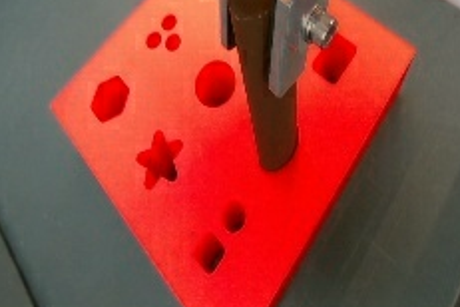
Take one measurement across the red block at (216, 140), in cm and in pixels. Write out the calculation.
Physical span: about 23.2 cm
Edge pixels: (88, 64), (328, 208)
Span in the image = sqrt((328 - 88)^2 + (208 - 64)^2) = 280 px
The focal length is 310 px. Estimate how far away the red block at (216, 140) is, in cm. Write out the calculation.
Depth = focal length * physical span / span in the image = 310 * 23.2 / 280 = 25.7 cm
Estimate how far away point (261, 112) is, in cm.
17.1
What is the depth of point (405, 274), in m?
0.235
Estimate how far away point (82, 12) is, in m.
0.393
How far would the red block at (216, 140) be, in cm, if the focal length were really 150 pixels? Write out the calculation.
Depth = focal length * physical span / span in the image = 150 * 23.2 / 280 = 12.4 cm
